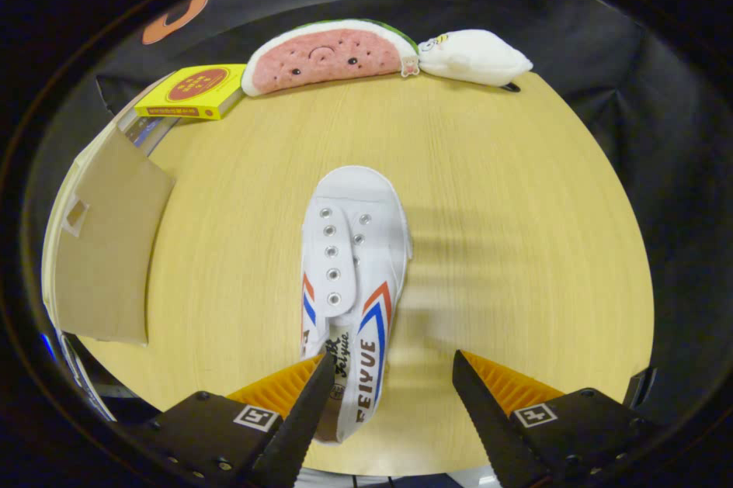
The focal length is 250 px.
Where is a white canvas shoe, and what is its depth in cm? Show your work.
Position in the image: (355, 228)
Endpoints: (302, 304), (395, 305)
Span in the image = sqrt((395 - 302)^2 + (305 - 304)^2) = 93 px
True span ≈ 5.9 cm
Distance = focal length * true span / span in the image = 250 * 5.9 / 93 = 15.9 cm
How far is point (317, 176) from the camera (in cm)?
23.9
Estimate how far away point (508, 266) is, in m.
0.217
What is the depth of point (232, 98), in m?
0.280
